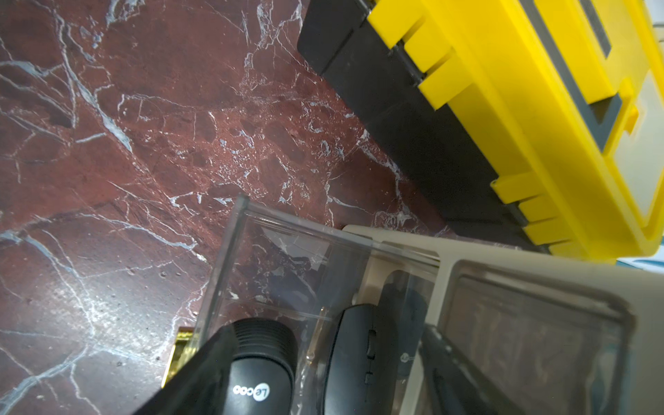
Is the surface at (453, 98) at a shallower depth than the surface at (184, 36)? Yes.
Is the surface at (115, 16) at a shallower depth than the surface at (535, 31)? No.
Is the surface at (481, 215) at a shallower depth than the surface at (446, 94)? No.
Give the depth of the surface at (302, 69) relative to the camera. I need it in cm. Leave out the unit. 27.1
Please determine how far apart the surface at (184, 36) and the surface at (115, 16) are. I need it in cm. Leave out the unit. 5.5
